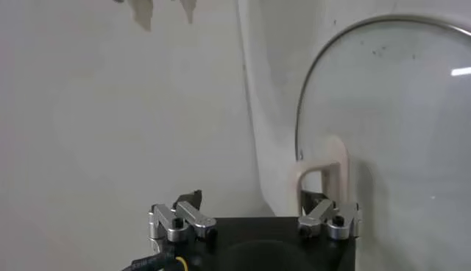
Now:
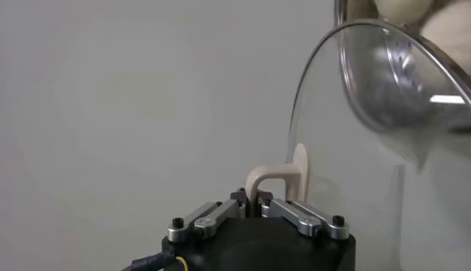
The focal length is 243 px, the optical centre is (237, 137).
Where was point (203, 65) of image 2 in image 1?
[29, 12]
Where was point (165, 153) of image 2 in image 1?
[0, 114]
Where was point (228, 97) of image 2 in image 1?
[66, 46]
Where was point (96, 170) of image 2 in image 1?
out of view
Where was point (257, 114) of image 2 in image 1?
[100, 62]
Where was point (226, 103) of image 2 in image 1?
[64, 53]
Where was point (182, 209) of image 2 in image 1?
[33, 176]
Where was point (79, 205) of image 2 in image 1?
out of view
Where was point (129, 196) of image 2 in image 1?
out of view
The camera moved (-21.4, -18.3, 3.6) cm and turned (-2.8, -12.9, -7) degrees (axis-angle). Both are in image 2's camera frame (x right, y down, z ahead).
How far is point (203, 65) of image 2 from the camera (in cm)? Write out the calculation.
In image 1: (29, 12)
Lens distortion: small
Without the rotation = (29, 12) rotated by (2.8, 12.9, 7) degrees = (120, -3)
Parallax in x = 120 − 203 = -83 px
Pixels from centre = 120 − 237 = -117 px
Depth = (focal length × move right − pixels from centre × move ahead) ÷ parallax = (243 × (-21.4) − (-117) × 3.6) ÷ (-83) = (-5200.2 − (-421.2)) ÷ (-83) = -4779 ÷ (-83) = 57.6 cm
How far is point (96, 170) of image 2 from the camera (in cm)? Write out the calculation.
In image 1: out of view, so can't triangulate
Estimated depth ≈ 64.5 cm
